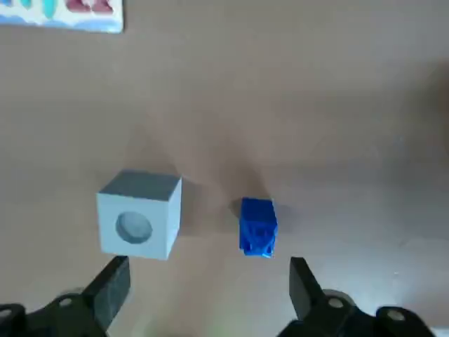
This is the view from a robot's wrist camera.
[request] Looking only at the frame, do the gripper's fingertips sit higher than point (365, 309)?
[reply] Yes.
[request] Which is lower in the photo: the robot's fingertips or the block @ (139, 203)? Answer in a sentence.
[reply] The robot's fingertips are lower in the photo.
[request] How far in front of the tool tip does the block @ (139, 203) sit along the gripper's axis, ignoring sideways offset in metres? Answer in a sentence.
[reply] Along the gripper's pointing direction, the block @ (139, 203) lies ahead of the fingertips by 0.182 m.
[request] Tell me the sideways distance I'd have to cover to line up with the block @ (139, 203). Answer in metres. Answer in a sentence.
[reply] The sideways correction needed to align the end effector with the block @ (139, 203) is 0.103 m left.
